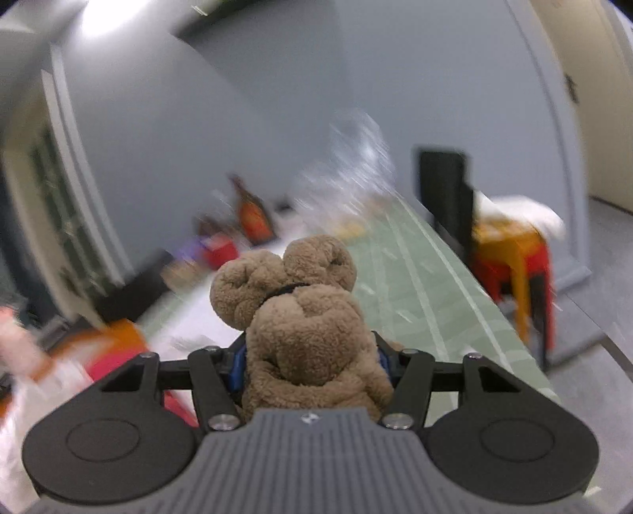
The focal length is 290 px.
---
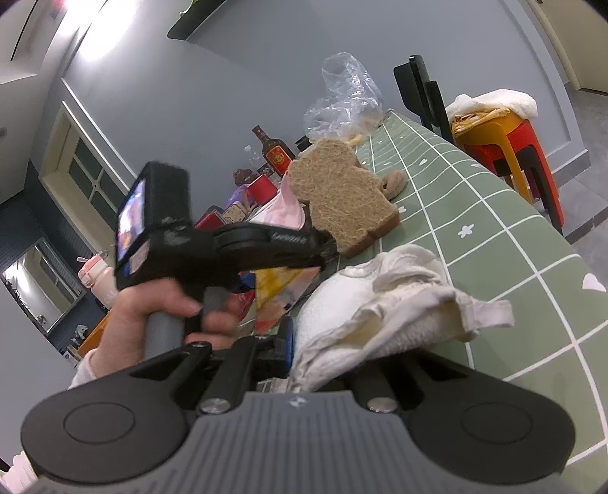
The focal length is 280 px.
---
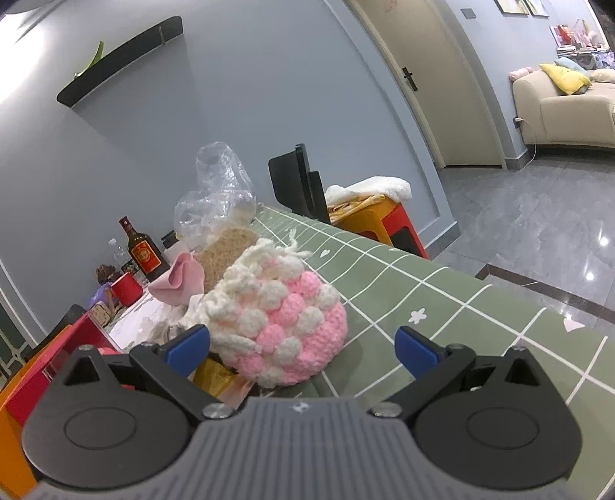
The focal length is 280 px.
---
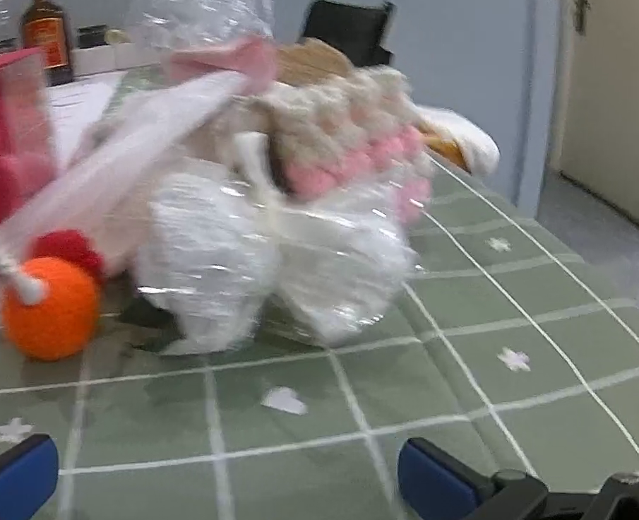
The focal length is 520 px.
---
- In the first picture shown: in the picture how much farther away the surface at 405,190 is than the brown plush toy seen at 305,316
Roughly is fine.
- 0.91 m.
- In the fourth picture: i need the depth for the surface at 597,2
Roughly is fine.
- Estimated at 2.30 m.
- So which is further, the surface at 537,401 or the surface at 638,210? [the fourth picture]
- The surface at 638,210 is further.
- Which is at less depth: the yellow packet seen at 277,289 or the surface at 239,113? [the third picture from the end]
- The yellow packet seen at 277,289 is closest.
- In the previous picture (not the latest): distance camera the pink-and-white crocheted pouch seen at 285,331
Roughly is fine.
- 0.17 m.
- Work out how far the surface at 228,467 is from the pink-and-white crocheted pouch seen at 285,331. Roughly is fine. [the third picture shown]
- Somewhere around 0.14 m.
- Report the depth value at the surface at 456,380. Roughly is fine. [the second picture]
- Close to 0.06 m.
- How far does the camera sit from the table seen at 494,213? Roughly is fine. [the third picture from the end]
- About 0.17 m.
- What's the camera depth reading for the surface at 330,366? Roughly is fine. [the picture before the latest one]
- The depth is 0.19 m.
